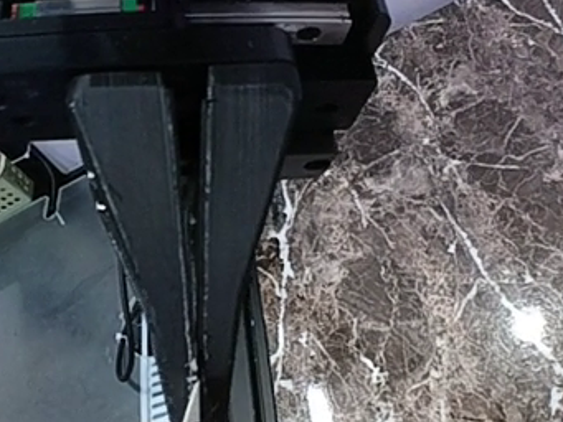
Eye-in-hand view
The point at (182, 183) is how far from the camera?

119 mm

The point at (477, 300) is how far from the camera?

418 mm

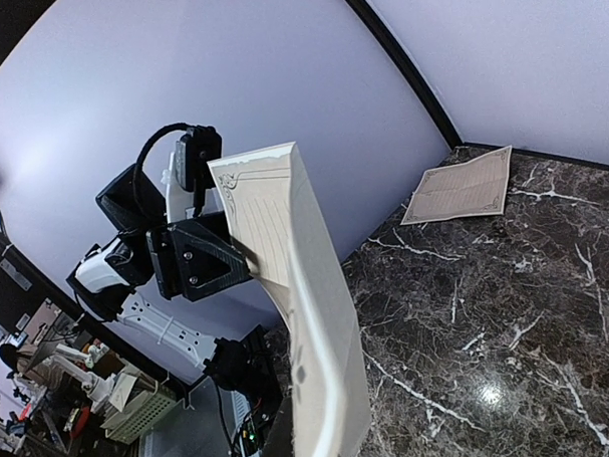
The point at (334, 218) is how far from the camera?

835 mm

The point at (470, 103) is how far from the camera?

709 mm

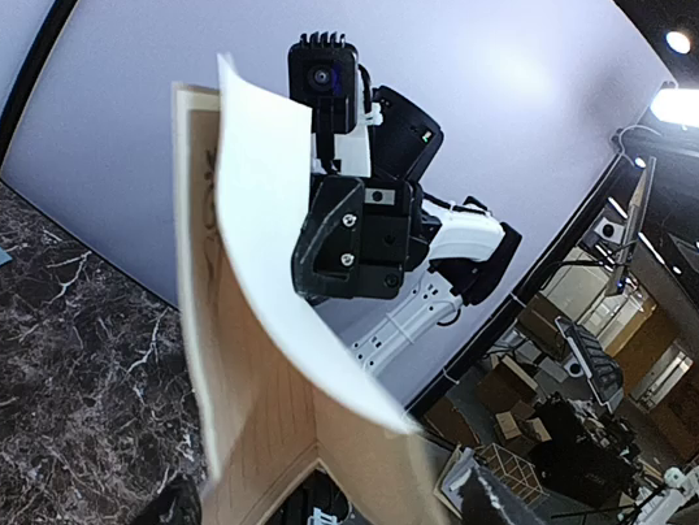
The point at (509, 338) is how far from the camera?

837 mm

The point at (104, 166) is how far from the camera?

719 mm

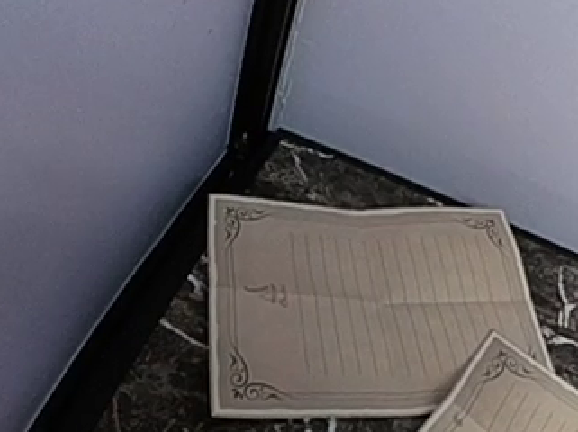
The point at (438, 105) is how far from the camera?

529 mm

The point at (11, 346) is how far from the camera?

305 mm

